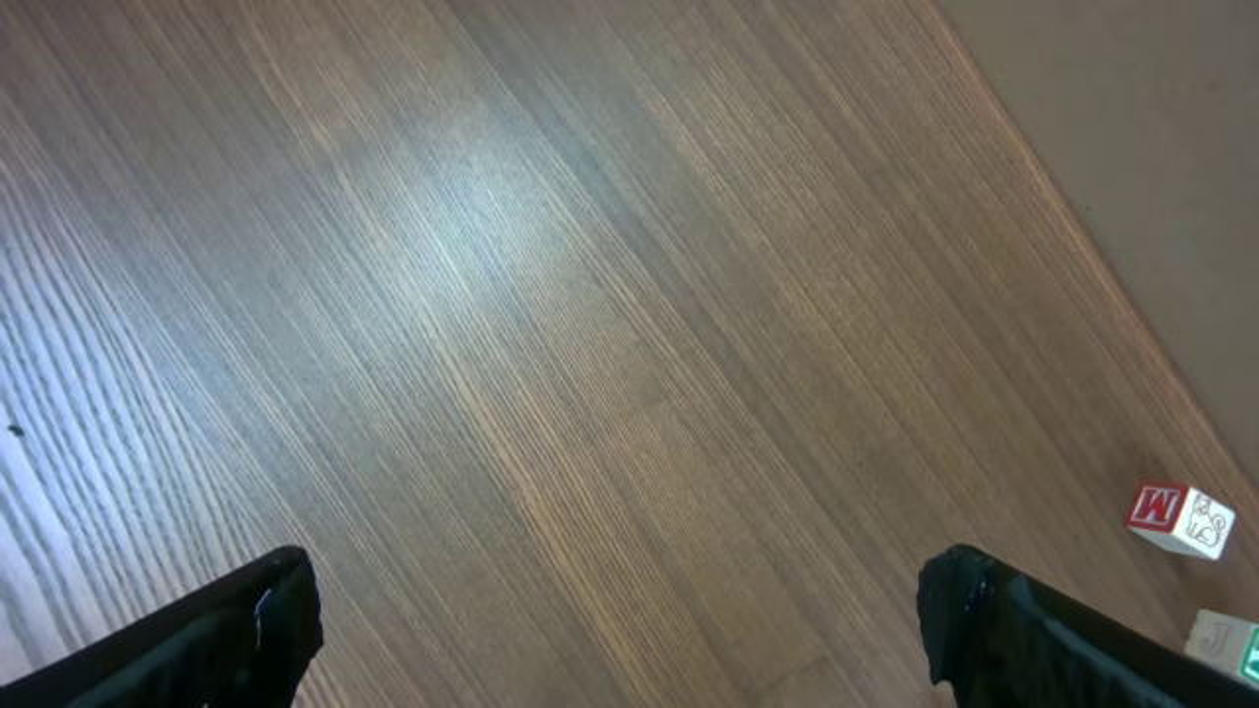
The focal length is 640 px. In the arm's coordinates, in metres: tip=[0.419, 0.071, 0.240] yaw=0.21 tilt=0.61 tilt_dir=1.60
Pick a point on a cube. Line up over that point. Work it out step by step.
Cube: at (1177, 518)
Spot straight below the gripper: (568, 486)
Offset right in the image: about 0.332 m
Offset up in the image: about -0.015 m
Image right, in the arm's axes = (cos(yaw), sin(yaw)) = (cos(0.21), sin(0.21)) = (0.978, 0.208)
Image up, in the arm's axes = (-sin(yaw), cos(yaw)) = (-0.208, 0.978)
Move = offset right * image right + offset up * image up = 0.332 * (0.978, 0.208) + (-0.015) * (-0.208, 0.978) = (0.328, 0.054) m
Goal = tip + move = (0.419, 0.071) + (0.328, 0.054) = (0.747, 0.125) m
Length of the move = sqrt(0.328^2 + 0.054^2) = 0.332 m
Lined up before the move (within 0.02 m)? 0.332 >= 0.02, so no
